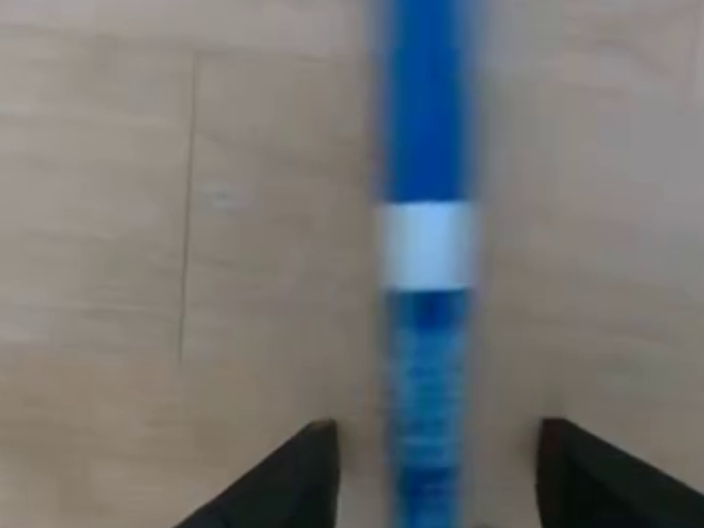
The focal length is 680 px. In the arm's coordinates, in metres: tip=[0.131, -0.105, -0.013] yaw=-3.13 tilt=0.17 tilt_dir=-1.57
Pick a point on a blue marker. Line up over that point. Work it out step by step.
Blue marker: pixel (424, 346)
Going straight down, the gripper lands at: (432, 444)
Error right in the image ≈ -0.002 m
Error up in the image ≈ 0.018 m
Image right, in the arm's axes = (cos(yaw), sin(yaw)) = (cos(-3.13), sin(-3.13)) = (-1.000, -0.012)
Image up, in the arm's axes = (-sin(yaw), cos(yaw)) = (0.012, -1.000)
Move = error right * image right + error up * image up = -0.002 * (-1.000, -0.012) + 0.018 * (0.012, -1.000) = (0.002, -0.018) m
Target = tip + move = (0.131, -0.105) + (0.002, -0.018) = (0.133, -0.123) m
Length of the move = sqrt(0.002^2 + (-0.018)^2) = 0.018 m
Already lined up (within 0.02 m)? 0.018 < 0.02, so yes
